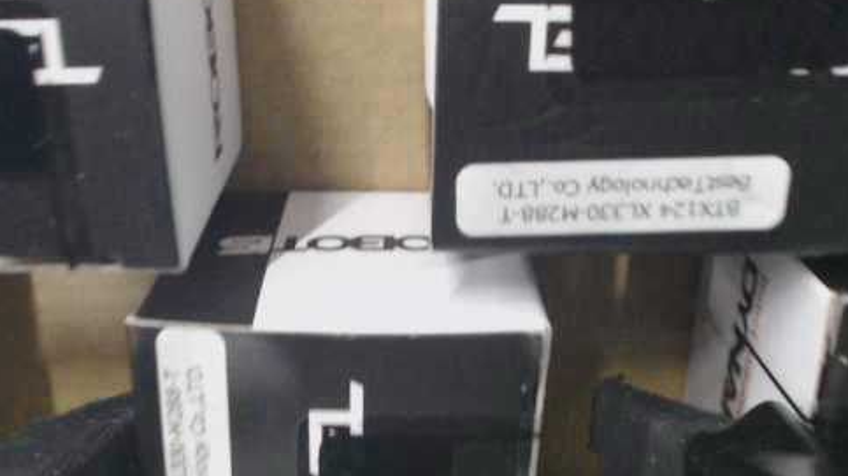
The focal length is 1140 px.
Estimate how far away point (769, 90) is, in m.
0.112
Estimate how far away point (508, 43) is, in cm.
11.0
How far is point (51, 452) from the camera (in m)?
0.118
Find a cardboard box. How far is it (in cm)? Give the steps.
Location: (341, 378)
Edge pixels: (146, 461), (534, 461)
Size in pixels = 534 - 146 = 388 px
Real size ≈ 4.5 cm
Depth = focal length × real size / size in pixels = 1140 × 4.5 / 388 = 13.2 cm
